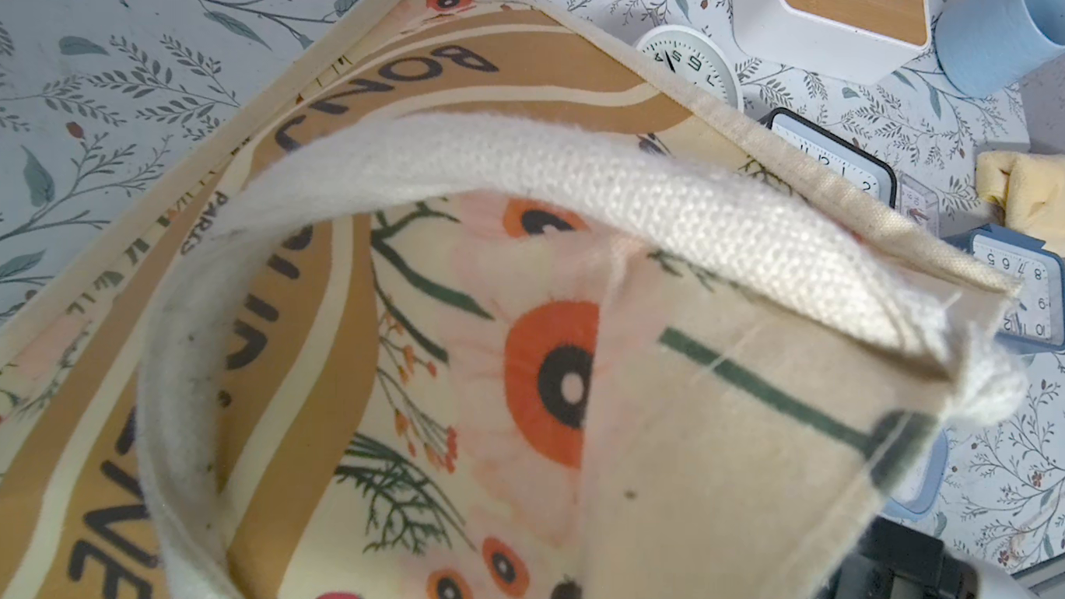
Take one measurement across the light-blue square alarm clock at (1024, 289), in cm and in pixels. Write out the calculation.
True size ≈ 14.5 cm
Endpoints: (989, 224), (1059, 352)
Apparent size = √((1059 − 989)² + (352 − 224)²) = 146 px
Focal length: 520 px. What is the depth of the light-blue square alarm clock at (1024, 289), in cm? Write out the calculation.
Distance = focal length × true size / apparent size = 520 × 14.5 / 146 = 51.6 cm
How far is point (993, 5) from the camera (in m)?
0.528
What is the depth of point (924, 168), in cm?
53.5
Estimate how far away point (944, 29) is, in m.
0.562
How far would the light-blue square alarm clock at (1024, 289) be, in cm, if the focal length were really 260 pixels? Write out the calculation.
Distance = focal length × true size / apparent size = 260 × 14.5 / 146 = 25.8 cm
